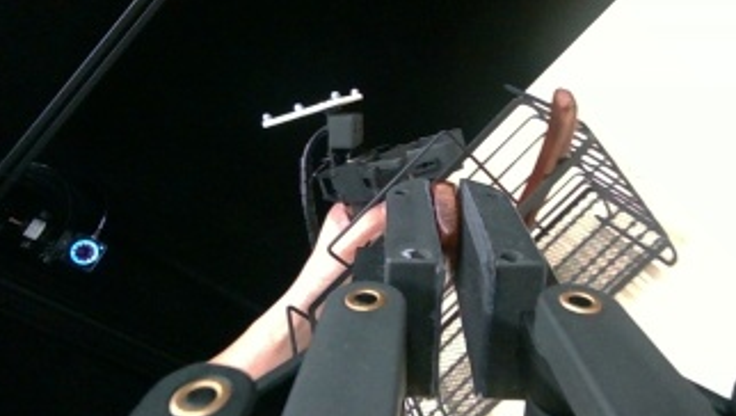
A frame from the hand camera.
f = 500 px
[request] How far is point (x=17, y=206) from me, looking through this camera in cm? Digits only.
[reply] 106.8
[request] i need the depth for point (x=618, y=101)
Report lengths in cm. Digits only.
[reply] 42.0
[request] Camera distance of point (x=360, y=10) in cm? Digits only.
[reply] 99.9
